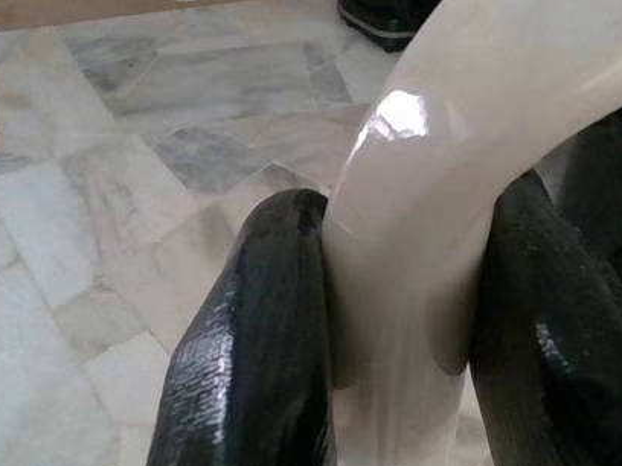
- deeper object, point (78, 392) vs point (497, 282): point (78, 392)
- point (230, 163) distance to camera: 1.228 m
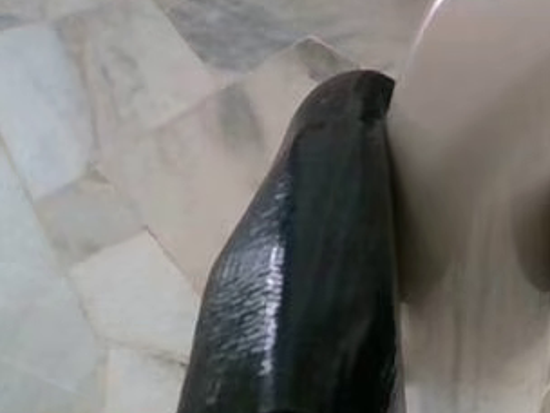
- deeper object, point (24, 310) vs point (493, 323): point (24, 310)
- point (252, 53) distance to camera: 1.189 m
